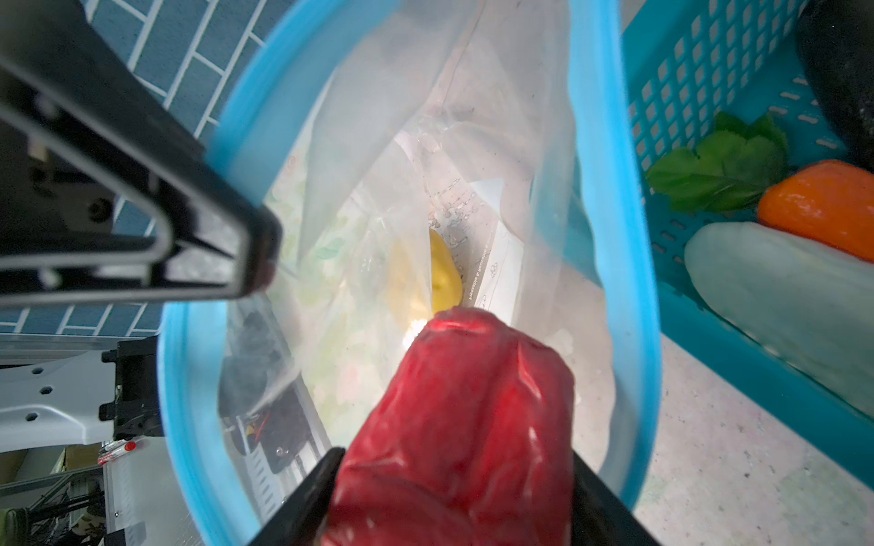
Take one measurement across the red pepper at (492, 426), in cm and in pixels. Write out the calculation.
True size ~ 4.9 cm
Opposite edges: (363, 426), (571, 426)
Size in pixels = 571 - 363 = 208 px
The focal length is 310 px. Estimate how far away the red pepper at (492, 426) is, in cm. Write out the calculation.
Depth = focal length * true size / size in pixels = 310 * 4.9 / 208 = 7.3 cm
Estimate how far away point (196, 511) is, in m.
0.090
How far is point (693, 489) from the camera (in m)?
0.184
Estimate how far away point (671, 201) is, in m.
0.189
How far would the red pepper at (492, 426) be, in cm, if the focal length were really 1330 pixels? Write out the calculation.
Depth = focal length * true size / size in pixels = 1330 * 4.9 / 208 = 31.3 cm
